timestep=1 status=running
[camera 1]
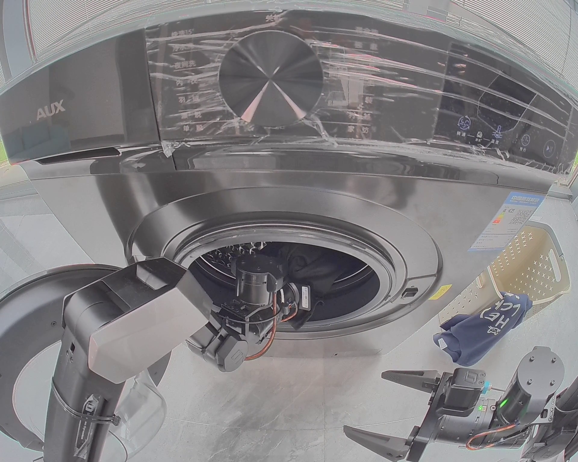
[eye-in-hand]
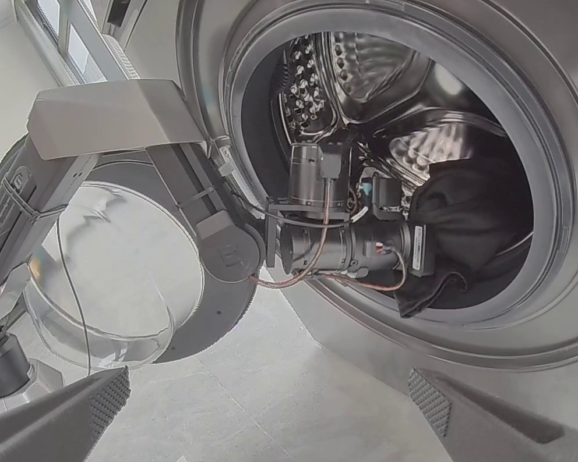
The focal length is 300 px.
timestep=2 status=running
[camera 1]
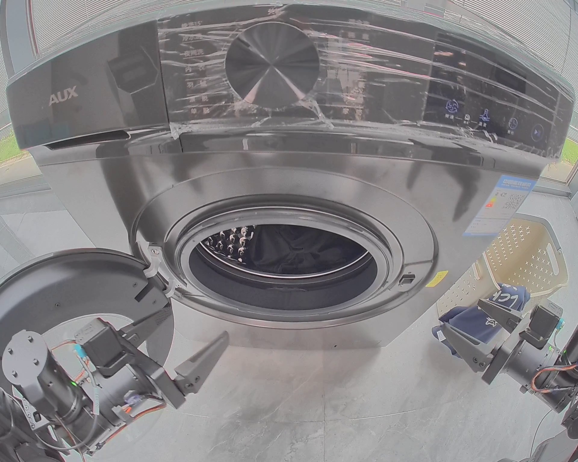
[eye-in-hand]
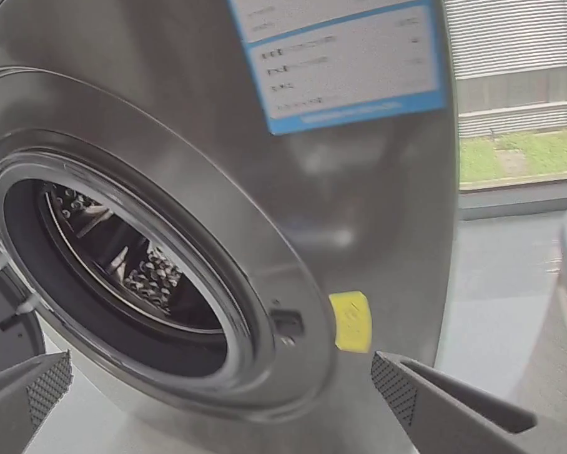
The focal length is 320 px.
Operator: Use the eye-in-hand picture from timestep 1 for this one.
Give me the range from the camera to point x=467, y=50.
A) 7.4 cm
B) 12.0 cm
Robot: B
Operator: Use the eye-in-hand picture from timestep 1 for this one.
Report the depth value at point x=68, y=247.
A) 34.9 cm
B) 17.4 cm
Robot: A
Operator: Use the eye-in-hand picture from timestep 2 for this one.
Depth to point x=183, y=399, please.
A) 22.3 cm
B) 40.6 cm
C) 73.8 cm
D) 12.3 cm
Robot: B
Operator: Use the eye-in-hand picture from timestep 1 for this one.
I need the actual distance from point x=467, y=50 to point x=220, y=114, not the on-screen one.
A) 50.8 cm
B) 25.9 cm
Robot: B
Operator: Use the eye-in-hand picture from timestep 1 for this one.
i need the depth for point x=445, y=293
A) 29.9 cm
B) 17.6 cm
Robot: A
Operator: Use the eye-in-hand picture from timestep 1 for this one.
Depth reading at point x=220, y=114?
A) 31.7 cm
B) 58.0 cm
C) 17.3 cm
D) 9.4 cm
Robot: A
